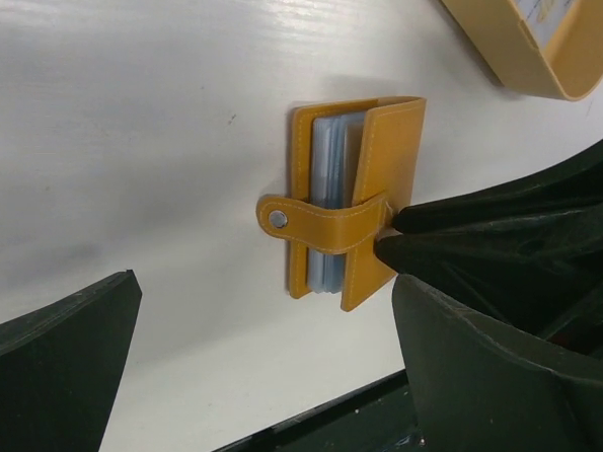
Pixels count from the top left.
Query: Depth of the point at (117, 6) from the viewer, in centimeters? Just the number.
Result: 15.1
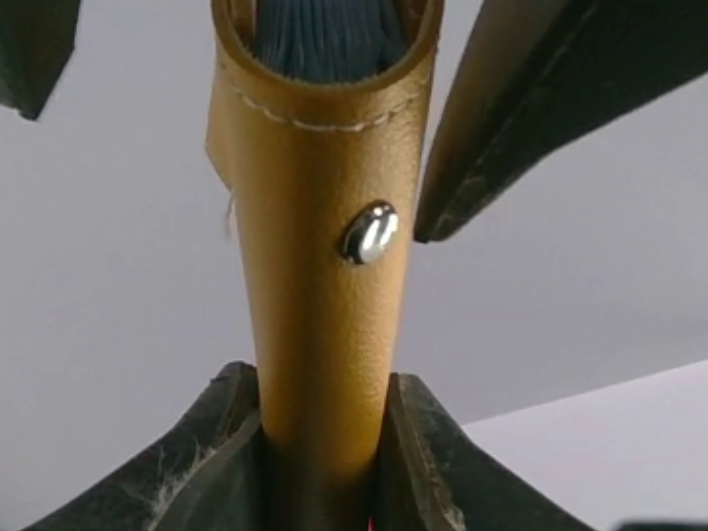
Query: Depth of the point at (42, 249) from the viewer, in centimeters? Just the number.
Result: 73.0
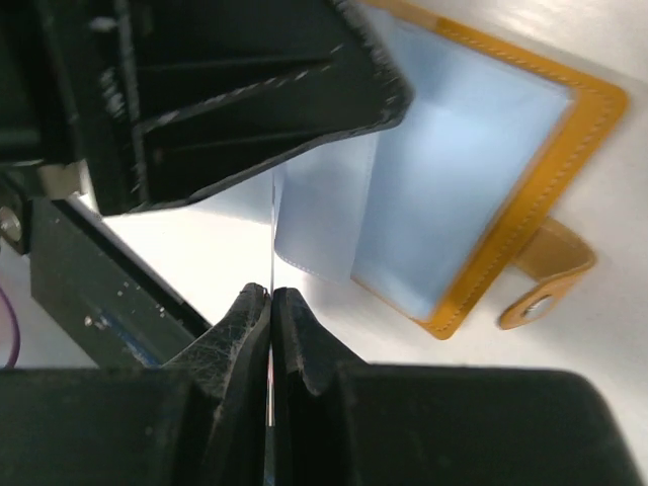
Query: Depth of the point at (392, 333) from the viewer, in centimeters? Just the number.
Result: 20.3
